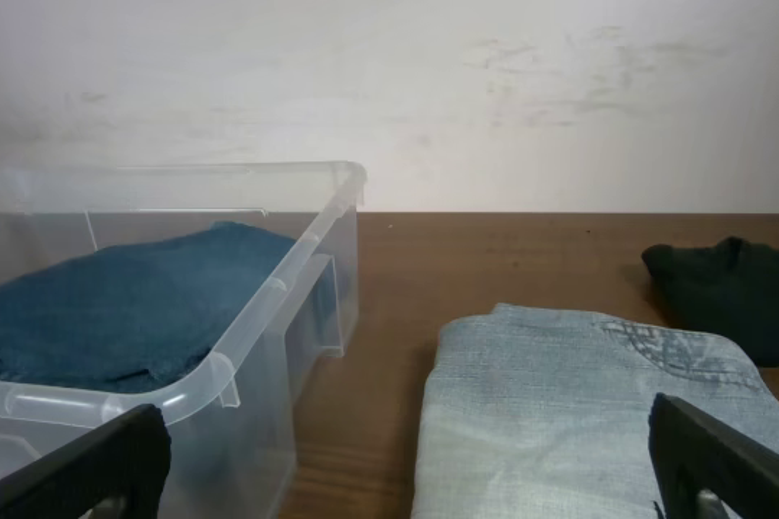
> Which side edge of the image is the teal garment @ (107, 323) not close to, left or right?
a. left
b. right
b. right
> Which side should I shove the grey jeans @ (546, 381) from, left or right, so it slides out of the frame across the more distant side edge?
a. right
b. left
a. right
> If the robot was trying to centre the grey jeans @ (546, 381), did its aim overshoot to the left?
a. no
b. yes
b. yes
